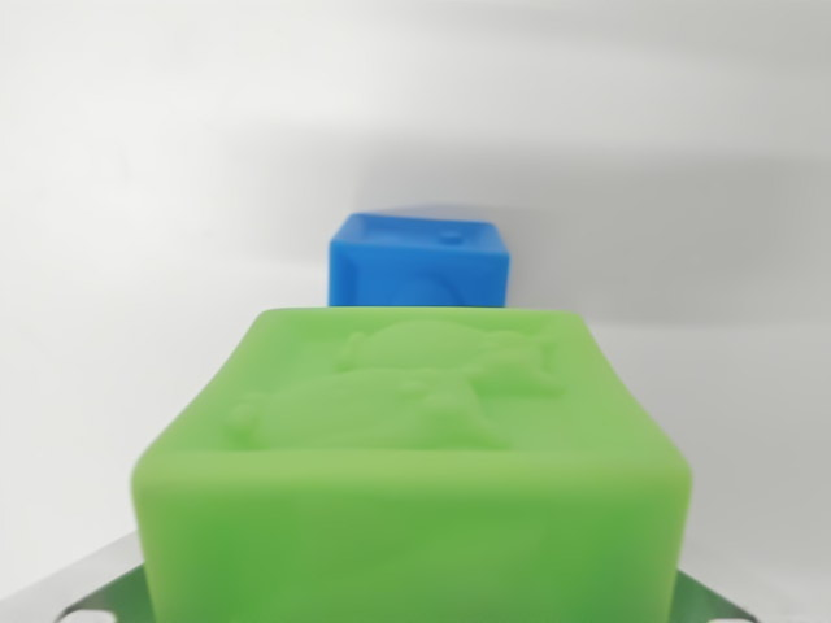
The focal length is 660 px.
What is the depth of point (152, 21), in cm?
22.2
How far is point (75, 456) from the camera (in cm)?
26.8
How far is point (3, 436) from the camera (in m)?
0.266
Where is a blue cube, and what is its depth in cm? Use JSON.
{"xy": [387, 260], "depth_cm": 19.5}
